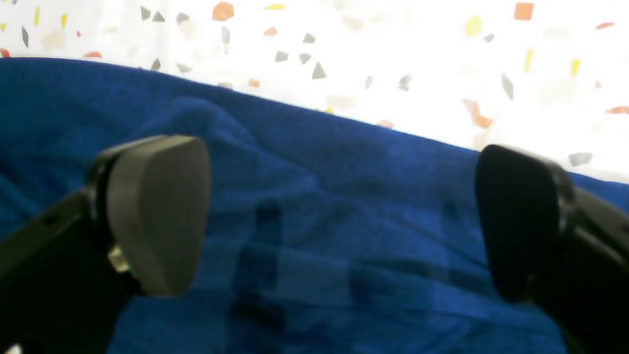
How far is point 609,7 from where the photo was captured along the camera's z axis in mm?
179

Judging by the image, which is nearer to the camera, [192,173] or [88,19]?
[192,173]

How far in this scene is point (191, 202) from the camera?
0.09 meters

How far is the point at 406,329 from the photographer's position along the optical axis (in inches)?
7.77

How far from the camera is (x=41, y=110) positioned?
0.839 feet

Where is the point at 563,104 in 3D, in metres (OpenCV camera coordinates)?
(0.129, -0.038, 0.183)

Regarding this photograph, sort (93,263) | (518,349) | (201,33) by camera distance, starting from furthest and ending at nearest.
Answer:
(201,33) → (518,349) → (93,263)

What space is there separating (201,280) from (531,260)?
20.1cm

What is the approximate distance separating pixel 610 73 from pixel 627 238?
0.17 metres

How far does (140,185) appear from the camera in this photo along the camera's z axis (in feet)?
0.22

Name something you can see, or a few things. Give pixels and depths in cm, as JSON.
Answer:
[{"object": "t-shirt", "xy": [11, 131], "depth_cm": 26.2}]

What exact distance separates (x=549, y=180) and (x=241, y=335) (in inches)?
8.05

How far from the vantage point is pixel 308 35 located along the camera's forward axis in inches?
8.56

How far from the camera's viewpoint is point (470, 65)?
0.641 feet

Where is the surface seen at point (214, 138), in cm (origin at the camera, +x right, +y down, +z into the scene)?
(-5.9, -2.2, 22.5)

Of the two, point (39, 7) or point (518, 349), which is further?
point (39, 7)

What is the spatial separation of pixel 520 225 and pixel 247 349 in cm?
19.5

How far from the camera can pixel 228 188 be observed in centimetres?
22.4
